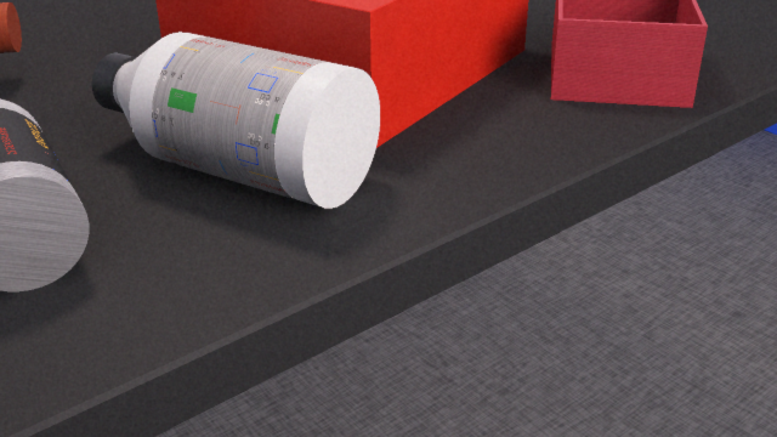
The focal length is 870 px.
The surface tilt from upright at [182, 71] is 52 degrees.
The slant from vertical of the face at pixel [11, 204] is 0 degrees.
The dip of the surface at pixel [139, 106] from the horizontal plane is 75 degrees.
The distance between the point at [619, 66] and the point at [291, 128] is 223 mm.
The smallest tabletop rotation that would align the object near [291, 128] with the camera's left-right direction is 30 degrees.
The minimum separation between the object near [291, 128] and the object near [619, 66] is 137 mm.
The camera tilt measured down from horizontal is 31 degrees.
